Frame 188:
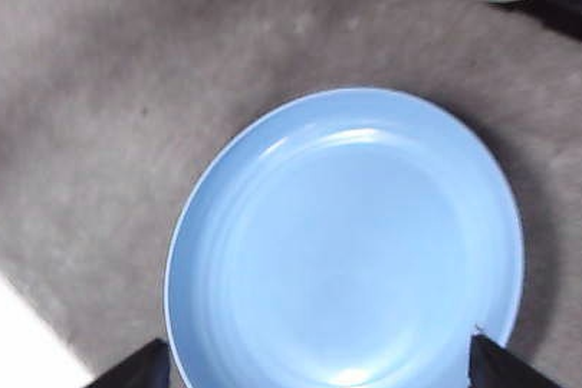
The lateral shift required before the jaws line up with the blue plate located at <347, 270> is 16 mm to the right.
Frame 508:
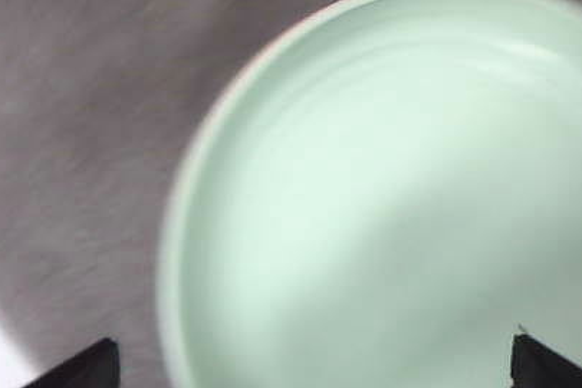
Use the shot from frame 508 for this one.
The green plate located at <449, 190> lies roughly 145 mm from the fingertips.
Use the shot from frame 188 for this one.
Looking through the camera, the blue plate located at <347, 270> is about 352 mm away.
